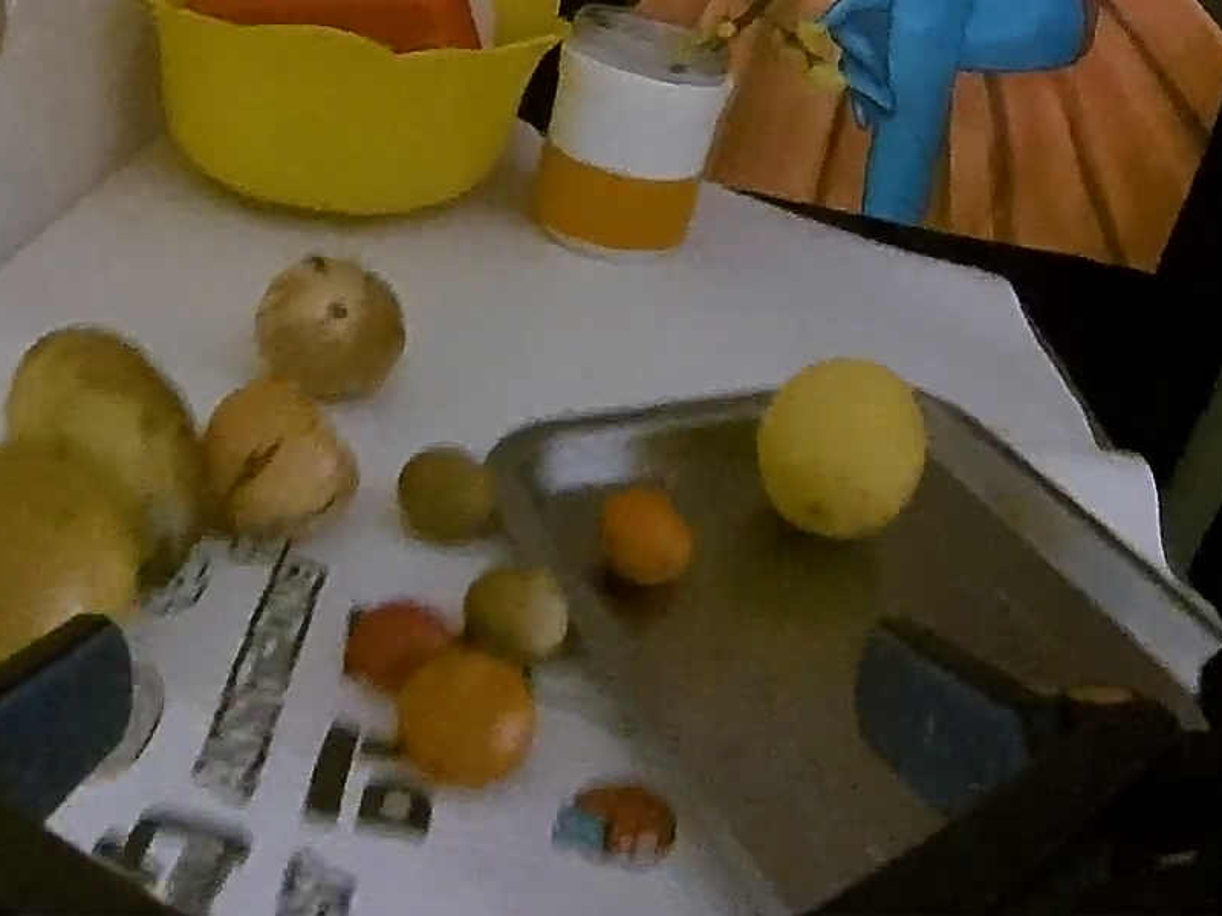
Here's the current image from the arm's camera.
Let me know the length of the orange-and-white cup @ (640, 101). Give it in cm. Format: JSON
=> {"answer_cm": 11.2}
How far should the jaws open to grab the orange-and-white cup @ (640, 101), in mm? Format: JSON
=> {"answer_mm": 76}
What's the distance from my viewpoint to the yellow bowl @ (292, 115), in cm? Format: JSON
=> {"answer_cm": 46.4}
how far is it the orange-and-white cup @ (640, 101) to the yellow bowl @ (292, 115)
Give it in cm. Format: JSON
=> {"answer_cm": 15.5}
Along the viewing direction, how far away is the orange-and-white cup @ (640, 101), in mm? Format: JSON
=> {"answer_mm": 499}
